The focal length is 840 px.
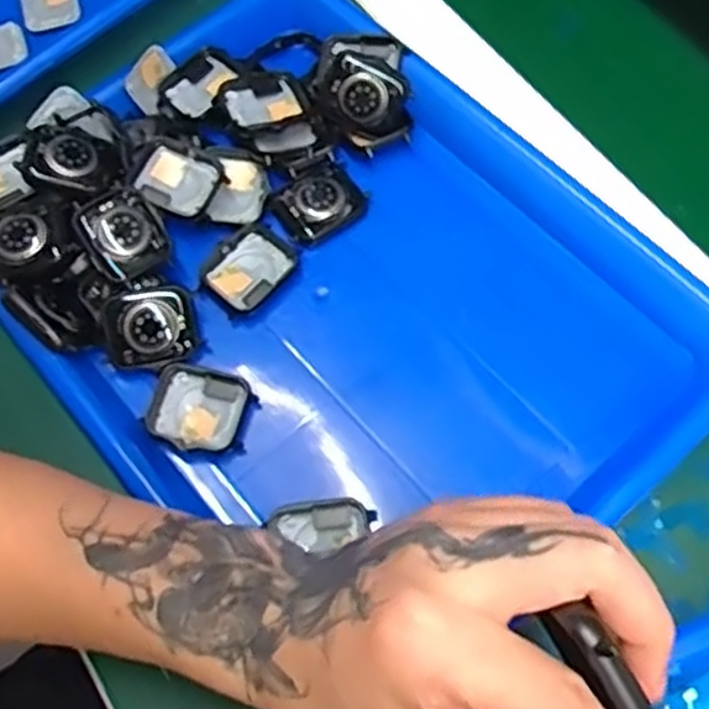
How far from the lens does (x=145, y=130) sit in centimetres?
43.2

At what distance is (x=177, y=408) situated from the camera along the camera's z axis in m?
0.39

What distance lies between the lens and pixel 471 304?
409 millimetres

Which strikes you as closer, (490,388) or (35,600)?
(35,600)

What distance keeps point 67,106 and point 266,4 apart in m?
0.13

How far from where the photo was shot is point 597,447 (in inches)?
14.92

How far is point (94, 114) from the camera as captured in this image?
415mm

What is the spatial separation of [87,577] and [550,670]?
16.0 cm

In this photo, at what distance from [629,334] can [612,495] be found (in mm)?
80

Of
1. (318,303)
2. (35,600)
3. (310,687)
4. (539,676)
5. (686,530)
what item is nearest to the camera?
(539,676)

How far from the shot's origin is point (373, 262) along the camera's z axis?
0.42 m

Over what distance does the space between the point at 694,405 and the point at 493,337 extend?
0.09 meters

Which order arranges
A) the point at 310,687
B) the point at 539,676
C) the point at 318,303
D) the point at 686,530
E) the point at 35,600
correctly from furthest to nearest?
1. the point at 318,303
2. the point at 686,530
3. the point at 35,600
4. the point at 310,687
5. the point at 539,676

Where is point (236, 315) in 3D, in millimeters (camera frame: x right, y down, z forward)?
(-57, -19, 408)

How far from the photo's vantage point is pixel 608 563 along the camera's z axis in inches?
8.80

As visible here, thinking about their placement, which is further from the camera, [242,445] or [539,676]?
[242,445]

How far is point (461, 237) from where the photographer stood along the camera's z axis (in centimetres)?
41.5

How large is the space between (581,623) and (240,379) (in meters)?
0.21

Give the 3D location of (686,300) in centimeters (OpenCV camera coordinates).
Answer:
(15.0, -2.5, 38.3)

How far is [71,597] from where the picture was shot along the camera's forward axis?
29.7cm

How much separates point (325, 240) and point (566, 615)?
0.795 ft

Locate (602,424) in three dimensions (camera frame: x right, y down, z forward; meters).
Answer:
(0.111, 0.031, 0.382)

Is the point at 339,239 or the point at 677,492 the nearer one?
the point at 677,492
